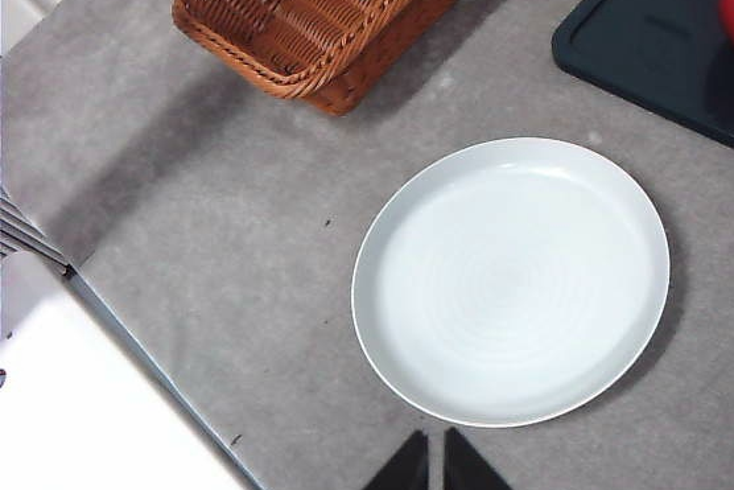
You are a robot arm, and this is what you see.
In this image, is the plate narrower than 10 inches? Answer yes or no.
yes
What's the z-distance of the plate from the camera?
around 14.0 inches
